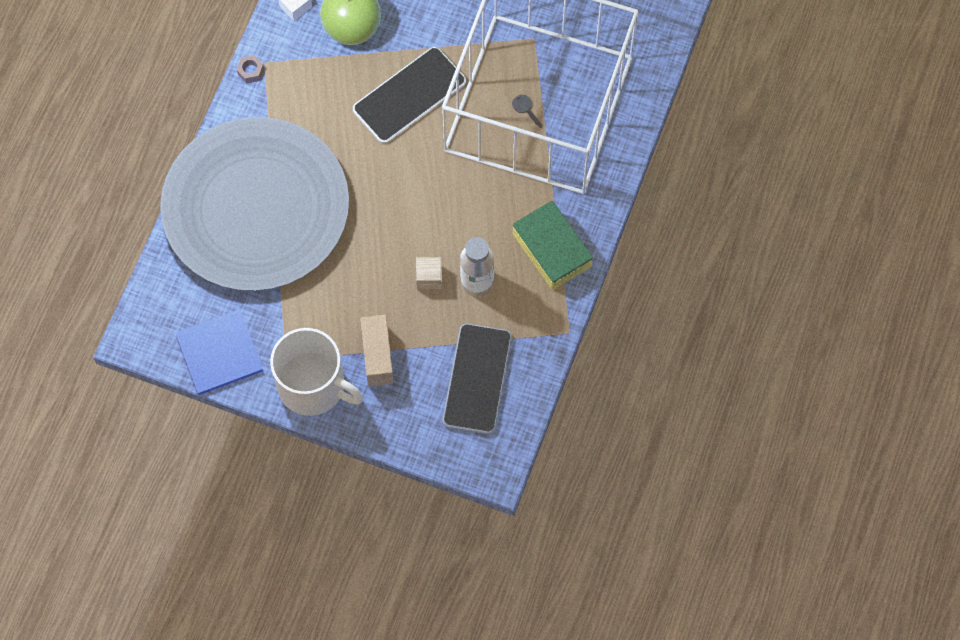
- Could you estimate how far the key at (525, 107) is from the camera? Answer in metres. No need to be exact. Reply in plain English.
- I'd estimate 2.9 m.
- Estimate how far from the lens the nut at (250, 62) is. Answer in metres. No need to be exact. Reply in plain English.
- Estimated at 2.9 m.
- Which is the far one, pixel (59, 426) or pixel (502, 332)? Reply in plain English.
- That's pixel (59, 426).
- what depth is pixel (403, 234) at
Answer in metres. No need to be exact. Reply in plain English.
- It's 2.9 m away.
